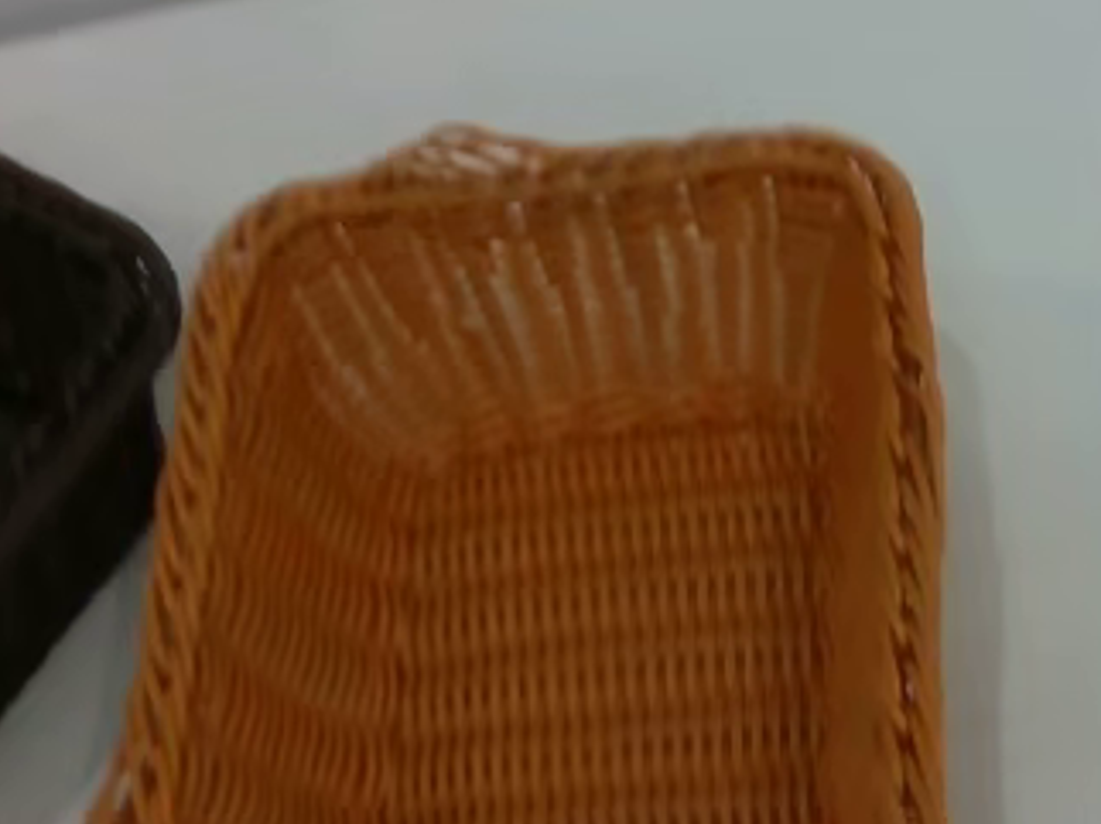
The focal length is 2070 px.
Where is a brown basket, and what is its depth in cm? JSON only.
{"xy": [535, 747], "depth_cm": 56.3}
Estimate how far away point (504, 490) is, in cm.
61.0
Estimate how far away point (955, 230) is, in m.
0.640
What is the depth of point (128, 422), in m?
0.573
